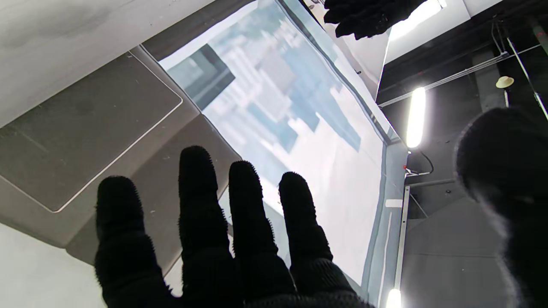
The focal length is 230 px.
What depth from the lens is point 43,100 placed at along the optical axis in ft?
1.27

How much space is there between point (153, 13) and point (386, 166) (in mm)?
1090

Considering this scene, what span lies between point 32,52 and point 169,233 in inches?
13.78

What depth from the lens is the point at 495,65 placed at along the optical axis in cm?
337.8

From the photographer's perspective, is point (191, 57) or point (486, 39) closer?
point (191, 57)

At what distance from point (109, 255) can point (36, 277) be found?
410 millimetres

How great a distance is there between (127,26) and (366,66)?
1944 mm

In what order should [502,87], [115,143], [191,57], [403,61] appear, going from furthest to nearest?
[403,61], [502,87], [191,57], [115,143]

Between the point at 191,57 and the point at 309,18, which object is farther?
the point at 309,18

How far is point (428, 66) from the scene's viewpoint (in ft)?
13.34

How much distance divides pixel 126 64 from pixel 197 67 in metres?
0.17

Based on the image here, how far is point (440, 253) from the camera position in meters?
1.32

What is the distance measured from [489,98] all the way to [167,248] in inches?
172.95

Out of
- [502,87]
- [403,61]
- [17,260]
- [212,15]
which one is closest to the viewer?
[17,260]

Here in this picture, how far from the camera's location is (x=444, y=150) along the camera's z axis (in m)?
3.21

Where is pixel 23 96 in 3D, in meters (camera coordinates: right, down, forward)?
(-0.362, -0.085, 0.335)

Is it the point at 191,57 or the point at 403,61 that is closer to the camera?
the point at 191,57

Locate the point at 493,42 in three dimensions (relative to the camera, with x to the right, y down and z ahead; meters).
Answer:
(3.357, -1.703, 3.465)

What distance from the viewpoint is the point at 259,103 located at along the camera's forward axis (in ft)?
2.37

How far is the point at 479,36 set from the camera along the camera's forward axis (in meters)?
3.50

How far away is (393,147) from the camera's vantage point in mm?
1230

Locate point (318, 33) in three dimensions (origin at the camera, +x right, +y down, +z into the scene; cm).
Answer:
(21.3, -55.2, 105.8)

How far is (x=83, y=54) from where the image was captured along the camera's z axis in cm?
37.9
